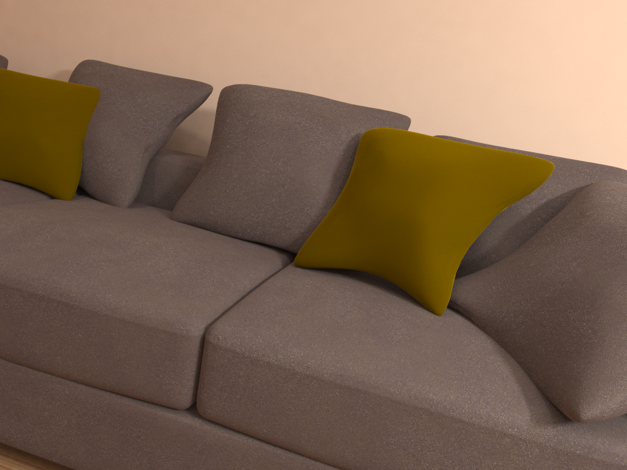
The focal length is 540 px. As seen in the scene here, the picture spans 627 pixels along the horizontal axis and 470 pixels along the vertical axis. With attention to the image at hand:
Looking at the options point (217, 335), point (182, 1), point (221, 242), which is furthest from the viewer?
point (182, 1)

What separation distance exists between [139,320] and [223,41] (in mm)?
1735

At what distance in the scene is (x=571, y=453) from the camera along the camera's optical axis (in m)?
1.07

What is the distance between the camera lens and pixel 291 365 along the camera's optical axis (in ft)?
3.90

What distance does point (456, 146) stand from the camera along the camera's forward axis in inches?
67.0

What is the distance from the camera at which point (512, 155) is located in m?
1.59

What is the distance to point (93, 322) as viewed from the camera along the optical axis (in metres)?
1.29

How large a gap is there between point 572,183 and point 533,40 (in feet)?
2.90

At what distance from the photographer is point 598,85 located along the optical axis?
223 cm

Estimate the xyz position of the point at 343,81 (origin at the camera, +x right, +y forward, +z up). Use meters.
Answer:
(0.14, 2.48, 0.70)

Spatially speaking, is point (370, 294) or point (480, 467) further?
point (370, 294)

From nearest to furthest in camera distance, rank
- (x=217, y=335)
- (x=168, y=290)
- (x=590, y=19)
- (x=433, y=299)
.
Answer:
(x=217, y=335) < (x=168, y=290) < (x=433, y=299) < (x=590, y=19)

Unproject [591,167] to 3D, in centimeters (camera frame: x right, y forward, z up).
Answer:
(87, 169, 21)

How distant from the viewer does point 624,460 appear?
3.44 ft

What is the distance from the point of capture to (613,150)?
226cm

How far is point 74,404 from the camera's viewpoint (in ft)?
4.48

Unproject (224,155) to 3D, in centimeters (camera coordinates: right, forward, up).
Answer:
(-33, 200, 29)

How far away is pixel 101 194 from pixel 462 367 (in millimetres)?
1568

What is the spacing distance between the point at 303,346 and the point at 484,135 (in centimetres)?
155

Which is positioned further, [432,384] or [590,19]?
[590,19]

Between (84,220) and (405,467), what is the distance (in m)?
1.25

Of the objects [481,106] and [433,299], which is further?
[481,106]

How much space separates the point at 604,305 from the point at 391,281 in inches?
23.0
